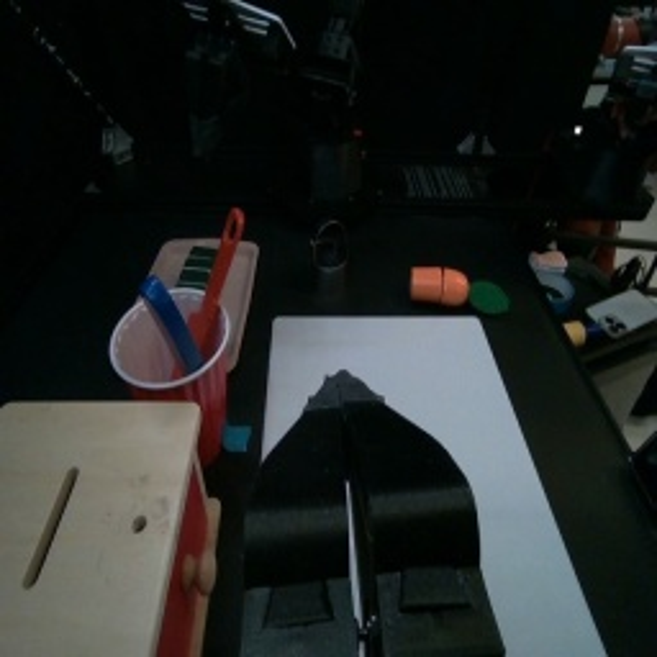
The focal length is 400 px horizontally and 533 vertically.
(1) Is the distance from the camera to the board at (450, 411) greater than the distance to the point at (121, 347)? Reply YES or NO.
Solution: YES
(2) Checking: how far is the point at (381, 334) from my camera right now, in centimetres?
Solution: It's 49.7 cm away.
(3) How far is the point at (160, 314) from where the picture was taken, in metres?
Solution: That's 0.265 m.
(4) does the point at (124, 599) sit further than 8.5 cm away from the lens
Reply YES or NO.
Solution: YES
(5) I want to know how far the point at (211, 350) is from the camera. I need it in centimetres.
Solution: The point at (211, 350) sits about 35.8 cm away.
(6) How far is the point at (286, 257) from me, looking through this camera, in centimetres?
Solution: It's roughly 59.3 cm from the lens.
